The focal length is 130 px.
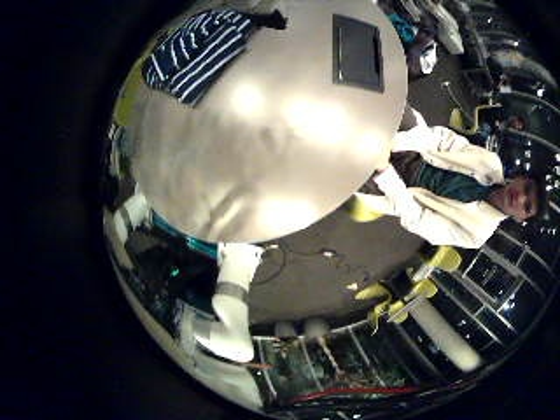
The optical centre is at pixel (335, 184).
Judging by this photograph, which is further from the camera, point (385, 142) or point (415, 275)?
point (415, 275)

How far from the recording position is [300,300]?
1.546 metres

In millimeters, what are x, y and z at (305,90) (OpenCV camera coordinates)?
(-61, -189, 222)

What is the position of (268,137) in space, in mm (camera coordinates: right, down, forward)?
(-130, -92, 229)

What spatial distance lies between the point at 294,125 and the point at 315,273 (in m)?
1.717

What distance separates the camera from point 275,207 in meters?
0.275

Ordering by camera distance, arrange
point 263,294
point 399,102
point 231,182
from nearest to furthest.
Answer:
1. point 231,182
2. point 399,102
3. point 263,294

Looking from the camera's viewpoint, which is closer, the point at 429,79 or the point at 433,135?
the point at 433,135

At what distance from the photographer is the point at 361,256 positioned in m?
1.582

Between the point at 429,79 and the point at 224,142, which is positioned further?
the point at 429,79

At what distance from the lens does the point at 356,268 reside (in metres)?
1.642

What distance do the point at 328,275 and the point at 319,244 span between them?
2.026 feet

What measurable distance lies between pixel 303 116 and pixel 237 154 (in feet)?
0.500

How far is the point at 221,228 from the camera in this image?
0.241 meters

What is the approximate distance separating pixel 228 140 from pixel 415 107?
5.410ft

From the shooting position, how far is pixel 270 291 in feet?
4.345

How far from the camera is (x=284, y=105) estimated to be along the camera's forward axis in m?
0.220

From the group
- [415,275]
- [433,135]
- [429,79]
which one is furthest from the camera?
[415,275]

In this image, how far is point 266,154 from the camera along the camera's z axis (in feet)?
0.780

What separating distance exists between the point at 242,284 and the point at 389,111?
0.597 meters

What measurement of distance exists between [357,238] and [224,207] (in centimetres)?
143.1

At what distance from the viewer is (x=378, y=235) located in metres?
1.553

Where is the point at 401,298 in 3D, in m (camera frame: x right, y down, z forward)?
(1.196, 2.070, 1.748)
